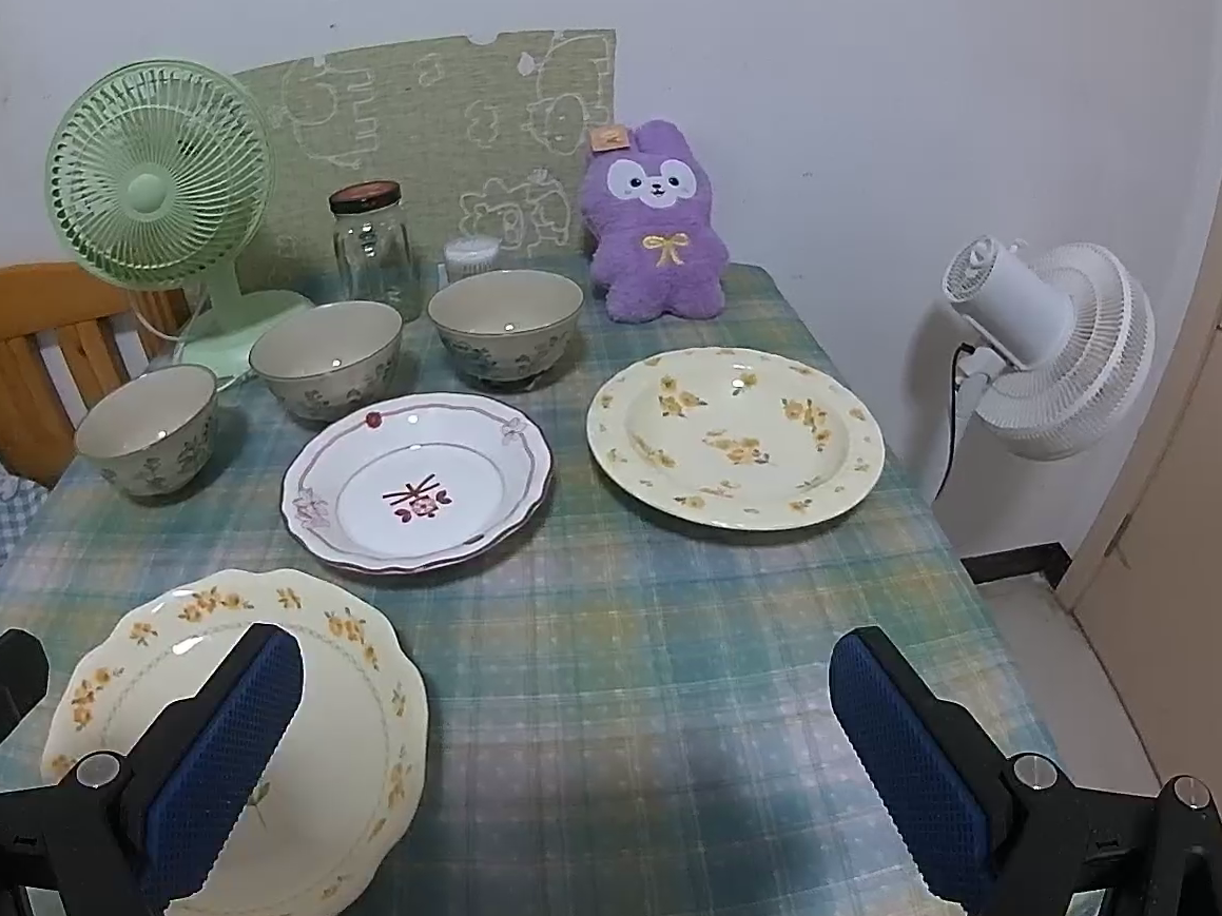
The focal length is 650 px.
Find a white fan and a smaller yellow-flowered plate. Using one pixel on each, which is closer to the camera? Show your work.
White fan: at (1063, 316), depth ≈ 58.4 cm
Smaller yellow-flowered plate: at (717, 435), depth ≈ 47.3 cm
Compare the depths: 47.3 < 58.4
Answer: smaller yellow-flowered plate
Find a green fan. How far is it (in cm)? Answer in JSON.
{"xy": [160, 174], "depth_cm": 42.5}
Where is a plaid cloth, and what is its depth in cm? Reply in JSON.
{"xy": [647, 850], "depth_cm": 24.6}
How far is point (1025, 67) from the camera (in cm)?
58.2
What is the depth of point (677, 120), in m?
0.654
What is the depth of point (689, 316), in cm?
63.1
